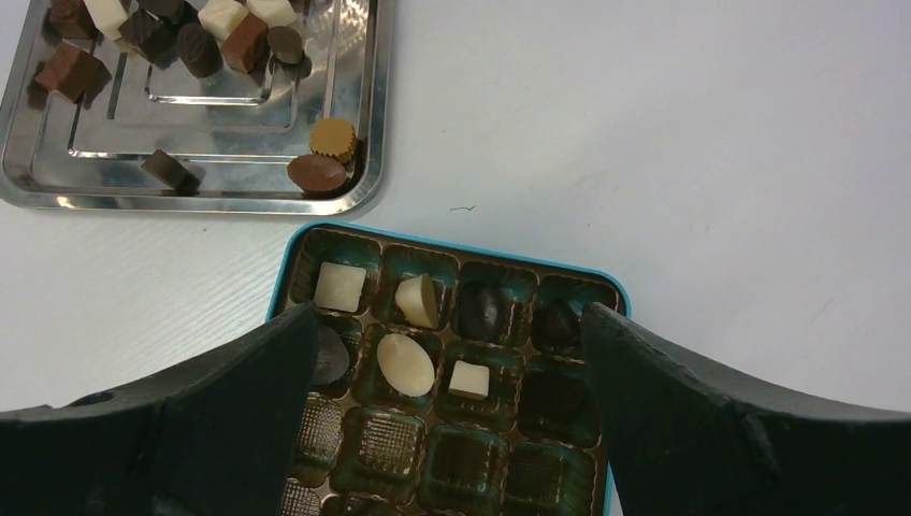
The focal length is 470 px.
(1) Would moving the gripper to the right take it toward the chocolate at (68, 74)? Reply YES or NO.
Solution: NO.
(2) Say left or right: where is the gripper relative to the round brown disc at (317, 172) in the picture?
Solution: Right.
(3) which way do i move the gripper sideways to get away from the tray at (229, 120)?
Solution: Right.
(4) Which vertical direction in the image is the round brown disc at (317, 172) from the chocolate at (68, 74)? Answer up or down.
Solution: Down.
